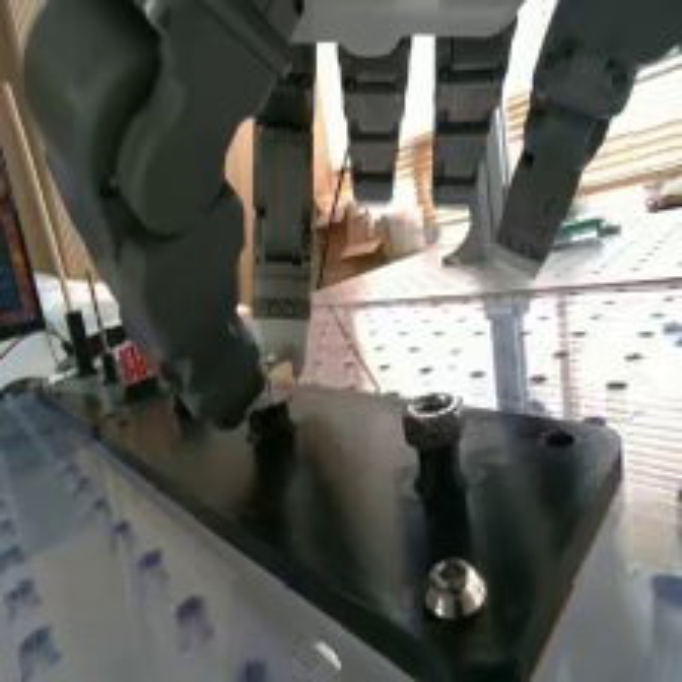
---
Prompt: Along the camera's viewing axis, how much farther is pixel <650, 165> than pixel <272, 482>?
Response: 2.040 metres.

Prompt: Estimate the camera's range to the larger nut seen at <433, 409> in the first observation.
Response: 0.089 metres.

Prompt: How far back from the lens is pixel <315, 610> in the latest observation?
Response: 0.078 metres.

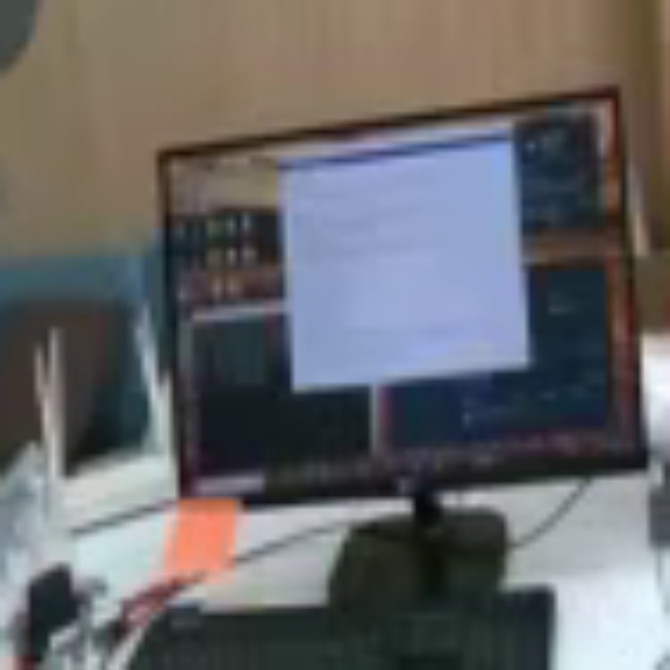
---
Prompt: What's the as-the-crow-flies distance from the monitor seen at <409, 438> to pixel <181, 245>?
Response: 0.311 metres.

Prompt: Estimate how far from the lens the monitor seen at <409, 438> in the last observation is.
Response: 1.113 metres.

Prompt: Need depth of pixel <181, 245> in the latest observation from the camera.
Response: 1.168 metres.

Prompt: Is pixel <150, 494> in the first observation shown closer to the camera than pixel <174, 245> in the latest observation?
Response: Yes.

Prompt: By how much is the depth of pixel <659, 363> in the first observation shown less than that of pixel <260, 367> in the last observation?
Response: 1.014 metres.

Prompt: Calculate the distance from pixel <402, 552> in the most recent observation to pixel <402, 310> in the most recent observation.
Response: 0.218 metres.

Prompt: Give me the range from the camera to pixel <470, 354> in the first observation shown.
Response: 0.192 metres.

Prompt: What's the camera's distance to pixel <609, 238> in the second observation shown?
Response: 1.041 metres.

